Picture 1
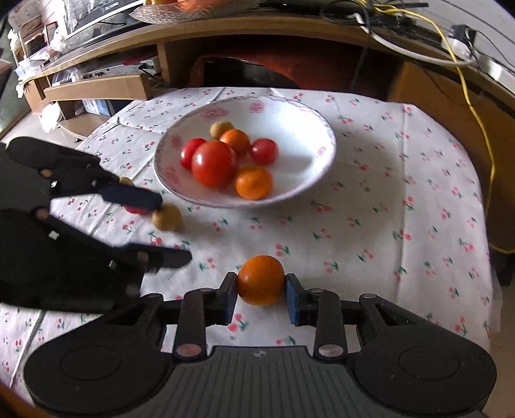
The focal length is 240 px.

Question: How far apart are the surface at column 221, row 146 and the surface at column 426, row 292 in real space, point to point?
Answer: 8.4 inches

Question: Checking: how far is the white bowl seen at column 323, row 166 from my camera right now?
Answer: 7.9 inches

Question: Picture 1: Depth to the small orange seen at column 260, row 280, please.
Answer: 5.1 inches

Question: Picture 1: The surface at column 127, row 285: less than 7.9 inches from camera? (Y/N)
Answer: Y

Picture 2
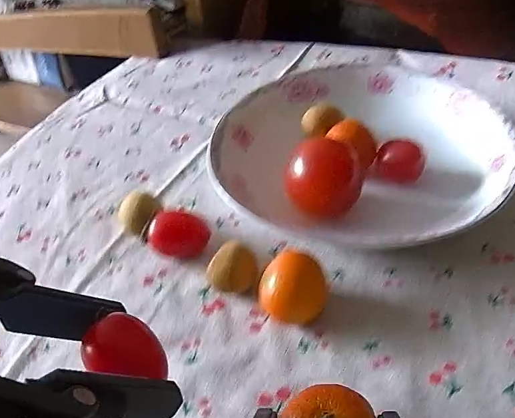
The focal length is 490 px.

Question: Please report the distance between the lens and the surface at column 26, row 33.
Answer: 23.6 inches

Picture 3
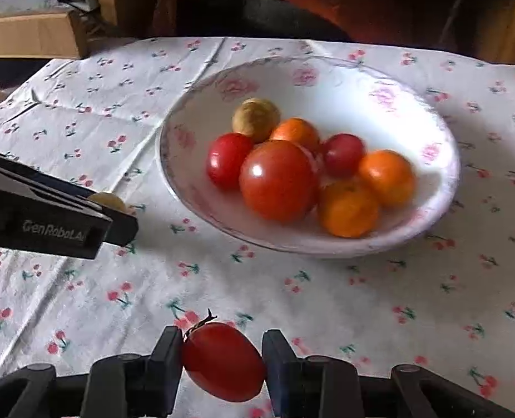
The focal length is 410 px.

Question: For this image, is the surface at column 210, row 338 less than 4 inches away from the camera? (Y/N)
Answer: N

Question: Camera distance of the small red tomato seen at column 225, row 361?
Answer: 5.0 inches

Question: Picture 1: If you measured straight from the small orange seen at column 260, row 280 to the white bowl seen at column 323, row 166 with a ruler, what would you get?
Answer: 4.6 inches

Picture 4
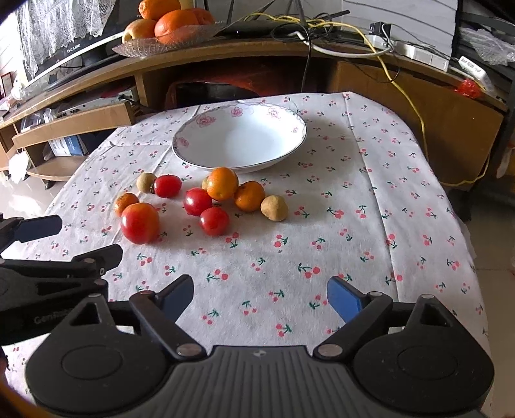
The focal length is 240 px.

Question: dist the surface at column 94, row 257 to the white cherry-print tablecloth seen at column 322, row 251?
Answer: 7.4 inches

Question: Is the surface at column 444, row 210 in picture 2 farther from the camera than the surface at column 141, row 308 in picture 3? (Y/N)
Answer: Y

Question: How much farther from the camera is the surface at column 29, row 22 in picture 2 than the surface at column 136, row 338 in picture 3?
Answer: 15.2 inches

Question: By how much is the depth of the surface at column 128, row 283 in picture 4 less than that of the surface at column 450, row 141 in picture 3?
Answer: 1.3 inches

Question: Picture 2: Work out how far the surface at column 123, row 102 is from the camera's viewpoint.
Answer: 16.9 inches

